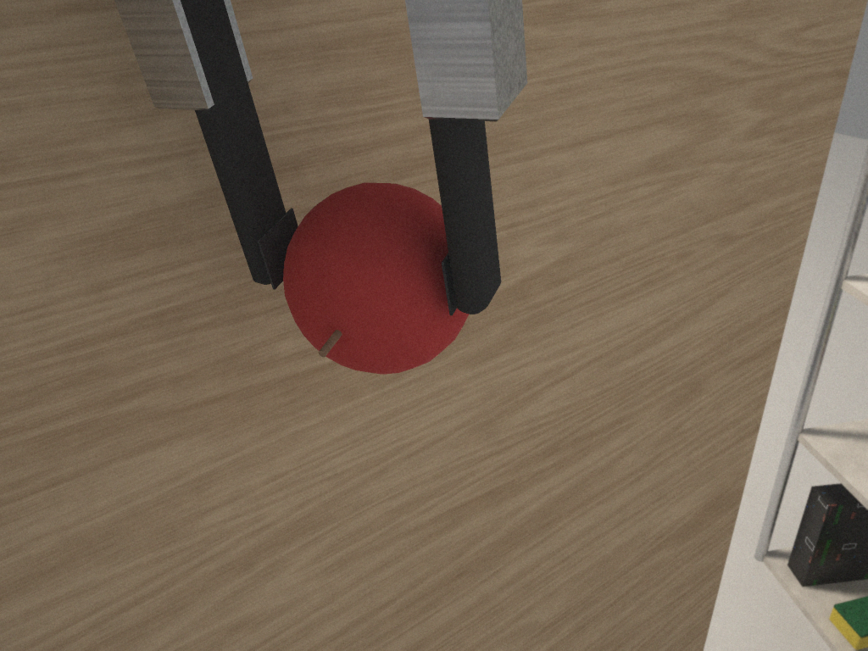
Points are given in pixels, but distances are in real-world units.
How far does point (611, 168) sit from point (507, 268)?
0.270ft

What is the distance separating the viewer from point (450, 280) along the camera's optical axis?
0.736ft

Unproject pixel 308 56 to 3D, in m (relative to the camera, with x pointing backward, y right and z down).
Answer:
(-0.278, -0.046, -0.098)

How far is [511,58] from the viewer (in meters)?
0.184

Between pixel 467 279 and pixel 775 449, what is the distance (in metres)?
1.819

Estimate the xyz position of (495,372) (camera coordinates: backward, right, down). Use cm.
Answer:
(-41.7, 3.4, 2.6)

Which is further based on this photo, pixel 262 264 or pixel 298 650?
pixel 298 650

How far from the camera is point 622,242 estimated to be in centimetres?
44.2

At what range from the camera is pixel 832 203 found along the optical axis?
321.2 cm

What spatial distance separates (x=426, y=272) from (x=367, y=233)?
2.1 centimetres

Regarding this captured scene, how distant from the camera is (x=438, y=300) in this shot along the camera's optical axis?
0.755 feet

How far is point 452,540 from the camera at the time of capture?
1.491ft

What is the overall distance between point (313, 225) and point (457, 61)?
0.253 ft

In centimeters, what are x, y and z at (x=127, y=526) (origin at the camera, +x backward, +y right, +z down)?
(-30.9, -12.4, 8.2)

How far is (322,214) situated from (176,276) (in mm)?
77

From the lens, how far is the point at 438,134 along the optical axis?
193 millimetres

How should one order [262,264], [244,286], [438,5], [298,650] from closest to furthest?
[438,5], [262,264], [244,286], [298,650]

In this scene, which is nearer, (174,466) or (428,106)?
(428,106)

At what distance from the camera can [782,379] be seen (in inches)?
81.82

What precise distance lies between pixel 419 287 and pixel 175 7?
99 millimetres

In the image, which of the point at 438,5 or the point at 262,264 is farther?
the point at 262,264

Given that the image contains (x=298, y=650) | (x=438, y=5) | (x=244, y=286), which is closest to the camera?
(x=438, y=5)

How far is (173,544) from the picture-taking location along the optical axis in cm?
32.7
